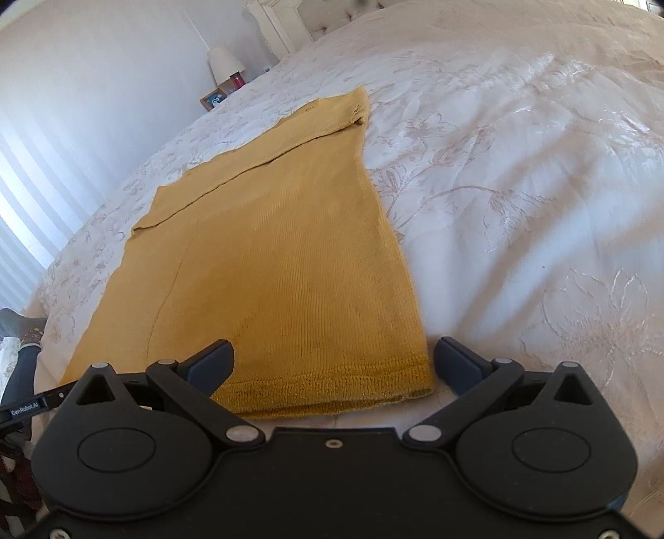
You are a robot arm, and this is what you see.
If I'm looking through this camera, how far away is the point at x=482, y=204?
15.5 centimeters
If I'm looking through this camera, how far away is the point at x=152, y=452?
4.4 centimeters
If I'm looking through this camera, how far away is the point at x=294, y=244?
20.0 centimeters
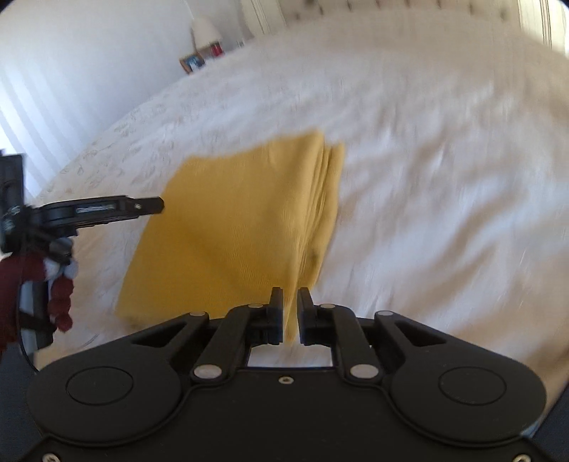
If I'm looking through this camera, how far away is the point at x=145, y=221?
32.7 centimeters
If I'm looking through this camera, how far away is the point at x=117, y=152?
59.2 centimeters
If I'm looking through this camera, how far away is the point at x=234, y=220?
24.0 centimeters
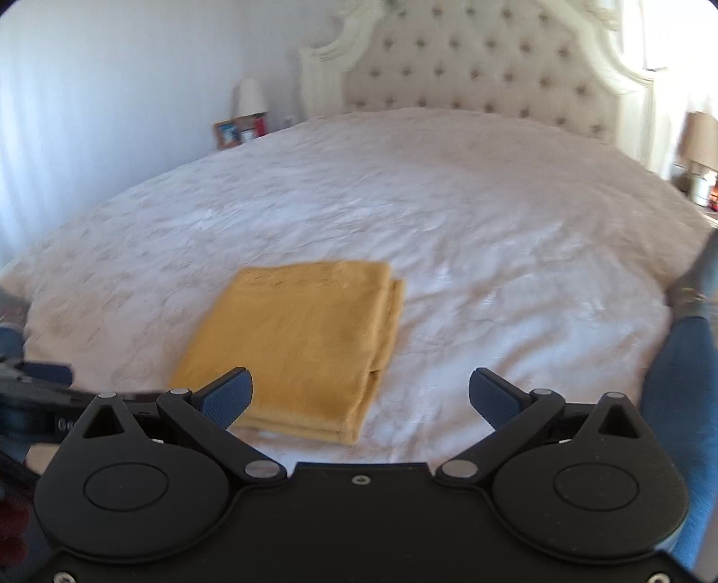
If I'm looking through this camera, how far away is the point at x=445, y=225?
56.0 centimeters
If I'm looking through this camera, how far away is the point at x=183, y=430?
6.6 centimeters
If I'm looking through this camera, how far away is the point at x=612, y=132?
95.1 centimeters
